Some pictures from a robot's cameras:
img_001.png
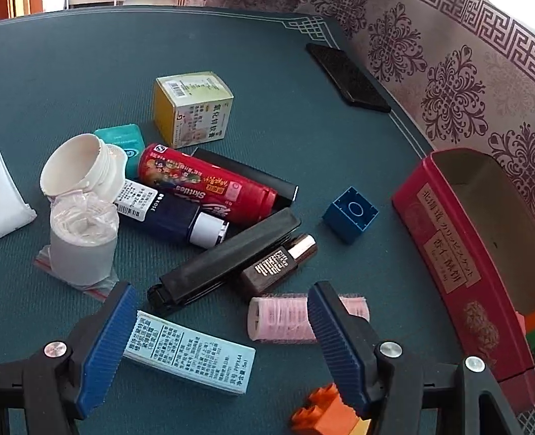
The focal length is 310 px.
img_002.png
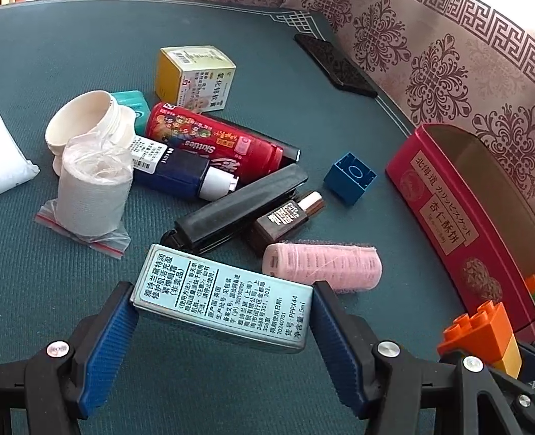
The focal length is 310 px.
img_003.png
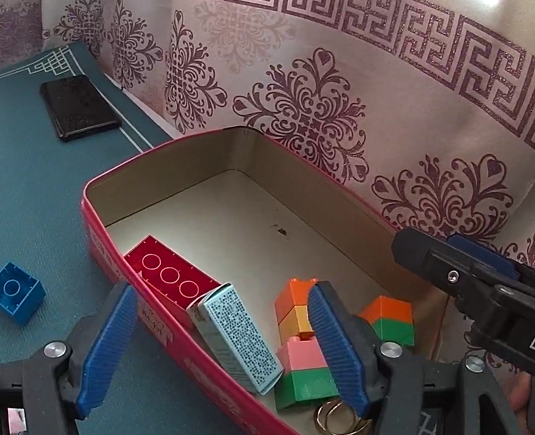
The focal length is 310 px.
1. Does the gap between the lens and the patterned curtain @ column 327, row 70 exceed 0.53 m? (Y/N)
N
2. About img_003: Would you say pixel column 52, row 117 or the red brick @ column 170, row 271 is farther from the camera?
pixel column 52, row 117
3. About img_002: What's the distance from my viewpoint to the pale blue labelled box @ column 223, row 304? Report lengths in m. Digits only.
0.104
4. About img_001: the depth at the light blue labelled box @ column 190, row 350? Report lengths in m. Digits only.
0.138
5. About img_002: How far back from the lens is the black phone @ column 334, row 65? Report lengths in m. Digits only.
0.421
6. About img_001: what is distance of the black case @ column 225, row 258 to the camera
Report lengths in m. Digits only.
0.170
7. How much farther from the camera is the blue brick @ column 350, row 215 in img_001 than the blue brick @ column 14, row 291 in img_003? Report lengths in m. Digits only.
0.075
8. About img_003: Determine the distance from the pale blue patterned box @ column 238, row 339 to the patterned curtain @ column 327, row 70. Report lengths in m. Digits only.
0.212
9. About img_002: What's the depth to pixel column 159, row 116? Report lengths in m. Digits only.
0.184
